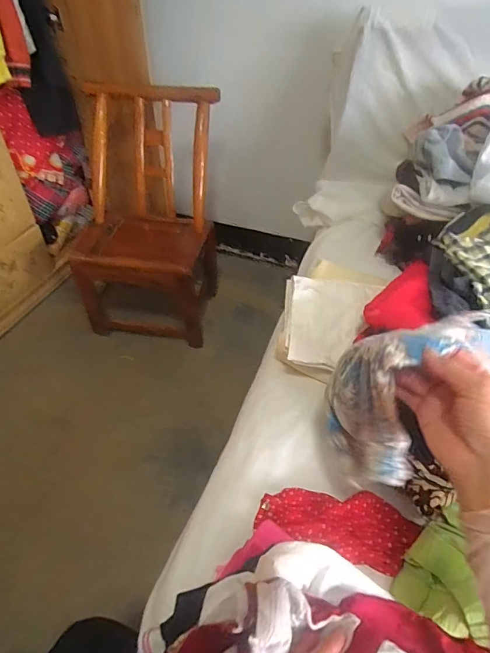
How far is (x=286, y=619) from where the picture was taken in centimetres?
38.0

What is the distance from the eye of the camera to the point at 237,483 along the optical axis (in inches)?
24.53

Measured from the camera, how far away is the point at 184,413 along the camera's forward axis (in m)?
1.497

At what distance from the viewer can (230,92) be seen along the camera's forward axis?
1.520m

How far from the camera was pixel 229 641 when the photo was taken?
1.263ft

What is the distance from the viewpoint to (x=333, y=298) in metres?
0.795

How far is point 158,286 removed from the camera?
146.2cm

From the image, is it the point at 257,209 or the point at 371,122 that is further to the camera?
the point at 257,209

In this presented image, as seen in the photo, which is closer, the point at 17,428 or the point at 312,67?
the point at 17,428

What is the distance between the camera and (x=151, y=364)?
59.07 inches

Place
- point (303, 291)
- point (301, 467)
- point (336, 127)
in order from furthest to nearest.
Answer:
point (336, 127)
point (303, 291)
point (301, 467)

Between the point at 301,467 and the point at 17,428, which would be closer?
the point at 301,467

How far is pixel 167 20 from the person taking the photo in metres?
1.306

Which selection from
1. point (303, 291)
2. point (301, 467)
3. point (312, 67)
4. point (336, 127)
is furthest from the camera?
point (312, 67)

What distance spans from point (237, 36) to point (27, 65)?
0.714 meters

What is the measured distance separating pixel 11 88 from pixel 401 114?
4.050ft

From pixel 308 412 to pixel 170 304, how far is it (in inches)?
34.89

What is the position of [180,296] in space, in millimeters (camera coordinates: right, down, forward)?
(-228, -106, 1452)

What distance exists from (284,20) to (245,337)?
3.714 ft

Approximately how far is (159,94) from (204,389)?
1003 millimetres

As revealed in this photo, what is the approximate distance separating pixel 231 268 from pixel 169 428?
0.747 m

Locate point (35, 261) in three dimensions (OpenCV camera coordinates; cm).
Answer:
(-79.9, -24.8, 156.9)

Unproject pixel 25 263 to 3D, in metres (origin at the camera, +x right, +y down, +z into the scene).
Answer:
(-0.816, -0.235, 1.526)
